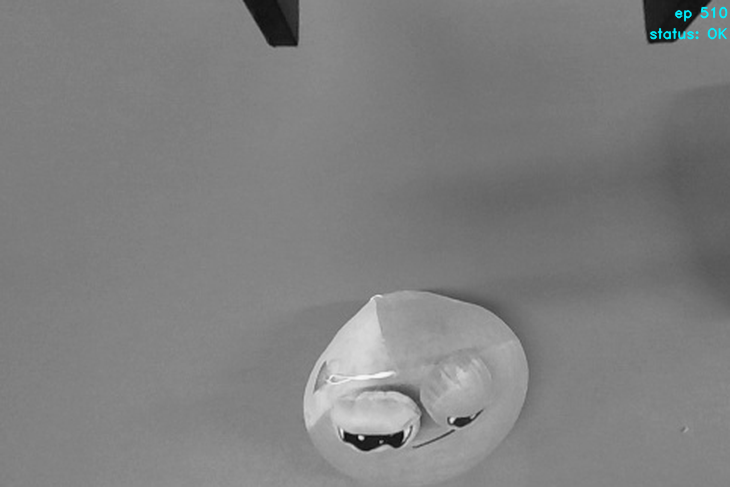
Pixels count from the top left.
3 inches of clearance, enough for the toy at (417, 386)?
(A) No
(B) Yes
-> A
